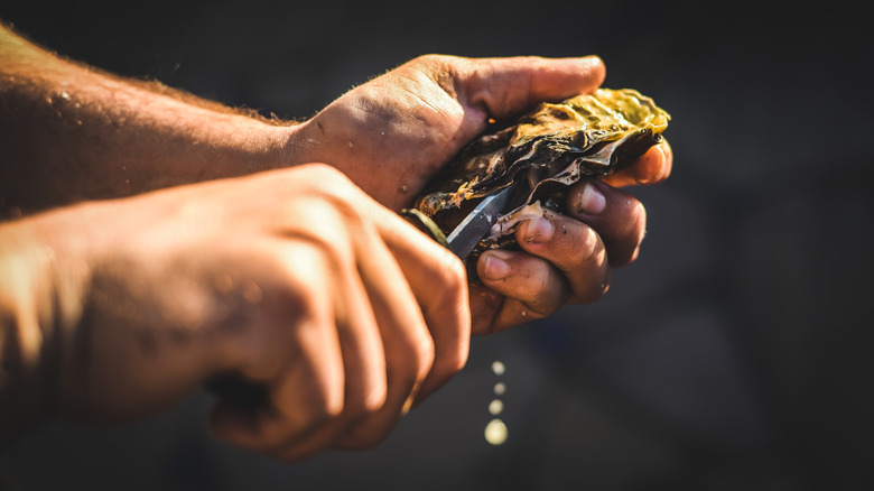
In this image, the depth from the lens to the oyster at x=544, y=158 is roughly 18.6 centimetres.
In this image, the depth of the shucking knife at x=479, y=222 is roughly 18.7 centimetres.
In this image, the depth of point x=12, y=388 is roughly 9.9 centimetres.
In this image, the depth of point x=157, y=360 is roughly 10.3 centimetres.
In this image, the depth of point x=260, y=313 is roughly 10.8 centimetres.
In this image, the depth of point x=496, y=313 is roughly 25.4 centimetres.
